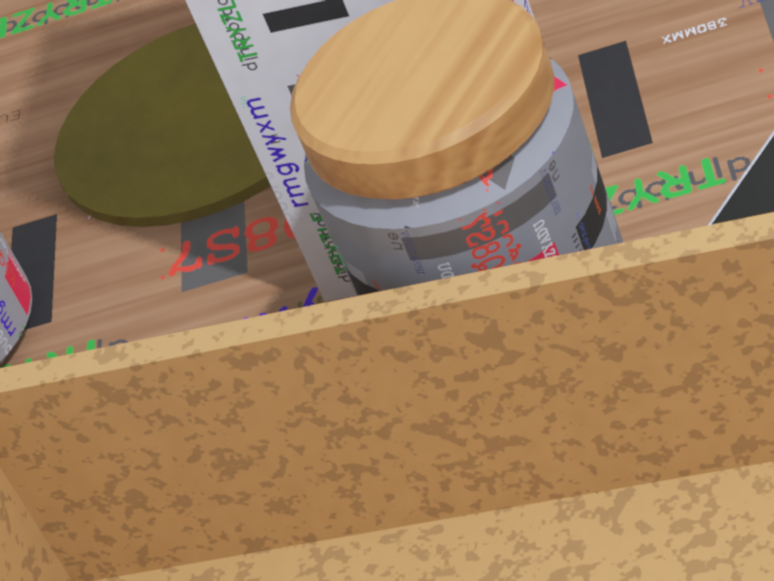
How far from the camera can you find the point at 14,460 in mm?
585

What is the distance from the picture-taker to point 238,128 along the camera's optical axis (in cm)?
73.9

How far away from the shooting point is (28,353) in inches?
27.45

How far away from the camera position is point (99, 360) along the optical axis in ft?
1.854

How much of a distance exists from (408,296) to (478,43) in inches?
2.46

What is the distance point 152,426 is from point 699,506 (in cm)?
13.5

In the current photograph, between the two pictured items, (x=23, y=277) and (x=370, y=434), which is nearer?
(x=370, y=434)

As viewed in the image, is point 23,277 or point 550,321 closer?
point 550,321

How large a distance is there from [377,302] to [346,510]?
0.069 m

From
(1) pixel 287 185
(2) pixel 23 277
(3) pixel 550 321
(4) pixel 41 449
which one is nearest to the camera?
(3) pixel 550 321

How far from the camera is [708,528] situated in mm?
563

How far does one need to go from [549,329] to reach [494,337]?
0.042ft

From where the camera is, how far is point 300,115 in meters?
0.555

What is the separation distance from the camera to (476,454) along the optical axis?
575mm

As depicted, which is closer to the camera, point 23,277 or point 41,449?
point 41,449

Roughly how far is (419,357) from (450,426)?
0.025 m

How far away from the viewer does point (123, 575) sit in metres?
0.614

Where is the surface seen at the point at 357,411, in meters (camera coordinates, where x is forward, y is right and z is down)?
(0.567, -0.007, 0.029)

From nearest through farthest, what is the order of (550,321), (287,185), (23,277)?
(550,321) < (287,185) < (23,277)

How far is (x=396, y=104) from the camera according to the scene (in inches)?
21.51

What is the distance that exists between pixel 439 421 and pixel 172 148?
8.14 inches

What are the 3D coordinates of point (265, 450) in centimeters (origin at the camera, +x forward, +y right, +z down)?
(57.8, -3.0, 4.0)

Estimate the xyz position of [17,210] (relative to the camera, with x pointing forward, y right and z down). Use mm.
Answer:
(751, -119, -26)
